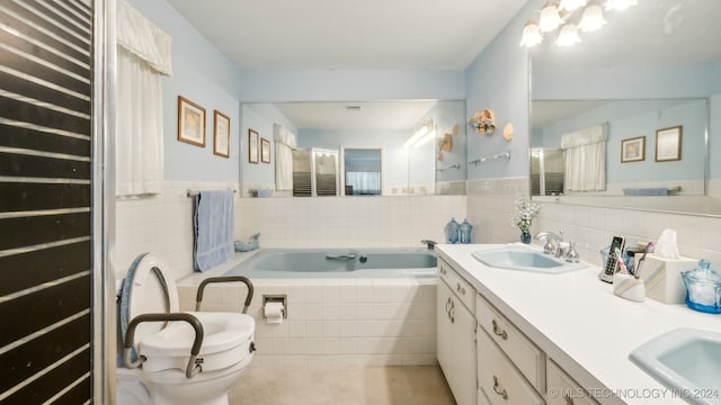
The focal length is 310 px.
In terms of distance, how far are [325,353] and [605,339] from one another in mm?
1744

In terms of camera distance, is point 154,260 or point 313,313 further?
point 313,313

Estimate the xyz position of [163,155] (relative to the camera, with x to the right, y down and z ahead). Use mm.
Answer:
(-1236, -294, 1970)

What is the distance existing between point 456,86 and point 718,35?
7.55ft

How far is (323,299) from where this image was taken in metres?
2.10

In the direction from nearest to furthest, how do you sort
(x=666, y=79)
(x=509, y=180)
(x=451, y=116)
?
1. (x=666, y=79)
2. (x=509, y=180)
3. (x=451, y=116)

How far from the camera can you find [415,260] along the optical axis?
310cm

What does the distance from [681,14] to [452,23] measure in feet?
4.75

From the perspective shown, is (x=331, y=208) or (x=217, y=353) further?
(x=331, y=208)

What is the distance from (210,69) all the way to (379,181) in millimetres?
1838

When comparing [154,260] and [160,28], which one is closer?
[154,260]

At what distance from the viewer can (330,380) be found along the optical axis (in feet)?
6.40

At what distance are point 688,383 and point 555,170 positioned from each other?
4.80 feet

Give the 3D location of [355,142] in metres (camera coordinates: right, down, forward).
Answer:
(-0.05, -0.64, 3.33)

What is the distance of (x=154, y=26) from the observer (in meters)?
1.84

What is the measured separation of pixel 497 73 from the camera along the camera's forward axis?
8.13 feet

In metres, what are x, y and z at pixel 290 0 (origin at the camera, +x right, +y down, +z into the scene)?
(-0.45, -1.30, 2.02)

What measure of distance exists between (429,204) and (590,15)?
6.67ft

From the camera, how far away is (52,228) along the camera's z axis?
0.62 m

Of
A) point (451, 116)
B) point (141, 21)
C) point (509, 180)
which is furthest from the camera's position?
point (451, 116)

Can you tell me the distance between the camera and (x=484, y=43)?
8.57ft

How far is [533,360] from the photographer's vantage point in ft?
2.77

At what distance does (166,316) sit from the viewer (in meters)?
1.29
